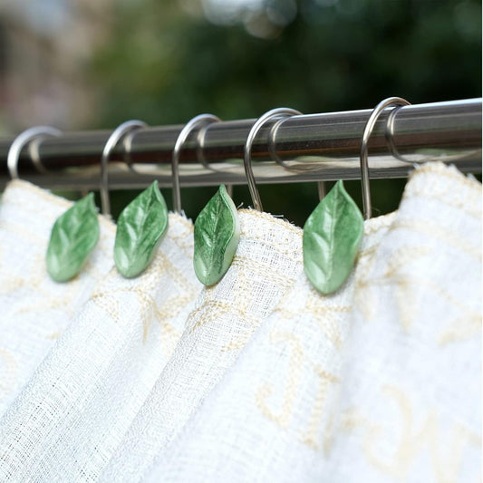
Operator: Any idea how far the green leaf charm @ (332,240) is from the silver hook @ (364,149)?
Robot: The silver hook @ (364,149) lies at a distance from the green leaf charm @ (332,240) of about 1.5 inches.
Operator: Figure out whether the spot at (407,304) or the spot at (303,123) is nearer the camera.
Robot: Looking at the spot at (303,123) and the spot at (407,304), the camera sits closer to the spot at (407,304).
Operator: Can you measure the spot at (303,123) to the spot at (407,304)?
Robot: Measured point to point, the spot at (303,123) and the spot at (407,304) are 3.9 inches apart.
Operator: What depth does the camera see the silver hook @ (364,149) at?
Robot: The camera sees the silver hook @ (364,149) at a depth of 14.9 inches.
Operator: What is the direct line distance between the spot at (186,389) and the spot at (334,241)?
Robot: The distance from the spot at (186,389) to the spot at (334,241) is 3.2 inches.
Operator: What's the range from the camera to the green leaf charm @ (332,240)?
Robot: The green leaf charm @ (332,240) has a depth from the camera of 14.4 inches.
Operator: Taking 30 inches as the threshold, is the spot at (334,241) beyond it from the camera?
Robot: nope
